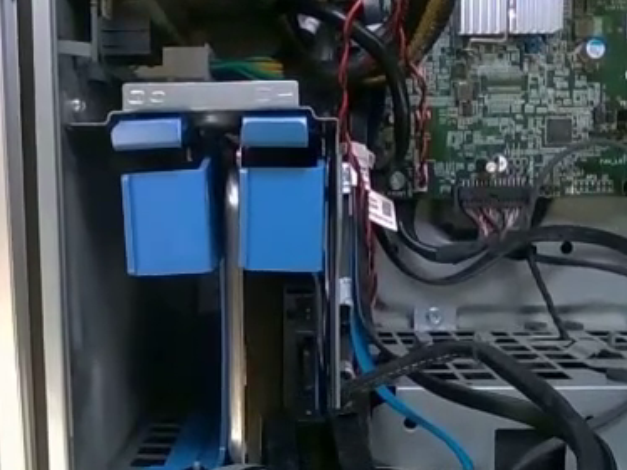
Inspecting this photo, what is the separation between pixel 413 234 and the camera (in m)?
0.31

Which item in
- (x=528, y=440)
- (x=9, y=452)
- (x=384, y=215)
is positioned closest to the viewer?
(x=528, y=440)

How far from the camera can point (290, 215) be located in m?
0.17

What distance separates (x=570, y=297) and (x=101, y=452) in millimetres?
230

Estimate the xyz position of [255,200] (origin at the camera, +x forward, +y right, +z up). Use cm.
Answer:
(16.6, -1.5, 0.9)

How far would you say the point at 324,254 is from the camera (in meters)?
0.17

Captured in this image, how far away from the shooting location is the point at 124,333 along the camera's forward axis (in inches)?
8.49

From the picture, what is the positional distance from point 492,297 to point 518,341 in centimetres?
2.9

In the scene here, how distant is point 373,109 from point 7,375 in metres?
0.22

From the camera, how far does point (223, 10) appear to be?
0.28m

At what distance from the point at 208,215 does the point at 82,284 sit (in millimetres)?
39

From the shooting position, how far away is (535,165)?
12.12 inches

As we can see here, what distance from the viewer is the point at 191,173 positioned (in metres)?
0.17

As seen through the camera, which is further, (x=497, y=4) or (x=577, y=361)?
(x=497, y=4)

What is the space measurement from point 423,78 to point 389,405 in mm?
149

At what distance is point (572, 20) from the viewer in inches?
11.93

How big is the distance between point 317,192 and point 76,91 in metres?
0.07

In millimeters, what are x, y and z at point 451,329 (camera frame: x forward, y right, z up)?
(321, 65, -45)

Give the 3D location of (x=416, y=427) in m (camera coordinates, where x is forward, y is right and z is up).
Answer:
(0.224, 0.034, -0.064)

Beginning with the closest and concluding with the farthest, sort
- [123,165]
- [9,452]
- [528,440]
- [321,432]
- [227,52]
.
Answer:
[321,432], [123,165], [528,440], [227,52], [9,452]

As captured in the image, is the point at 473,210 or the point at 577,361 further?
the point at 473,210

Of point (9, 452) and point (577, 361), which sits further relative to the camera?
point (9, 452)

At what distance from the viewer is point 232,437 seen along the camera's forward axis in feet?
0.58
